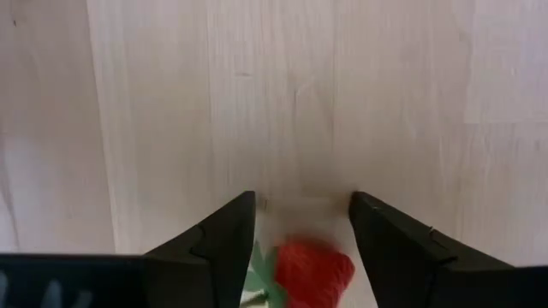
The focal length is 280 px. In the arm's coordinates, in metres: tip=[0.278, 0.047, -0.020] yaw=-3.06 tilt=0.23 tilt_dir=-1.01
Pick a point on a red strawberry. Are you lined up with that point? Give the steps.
Red strawberry: pixel (312, 273)
Where the gripper would land: (302, 205)
Error right in the picture ≈ 0.004 m
Error up in the picture ≈ -0.023 m
Picture right, in the arm's axes = (cos(yaw), sin(yaw)) = (cos(-3.06), sin(-3.06)) = (-0.997, -0.082)
Picture up, in the arm's axes = (-sin(yaw), cos(yaw)) = (0.082, -0.997)
Move = error right · picture right + error up · picture up = 0.004 · (-0.997, -0.082) + (-0.023) · (0.082, -0.997) = (-0.006, 0.023) m
New position = tip + move = (0.278, 0.047) + (-0.006, 0.023) = (0.272, 0.070) m
Distance to move = √((-0.006)² + 0.023²) = 0.024 m
Lined up (within 0.02 m)? 0.024 ≥ 0.02, so no
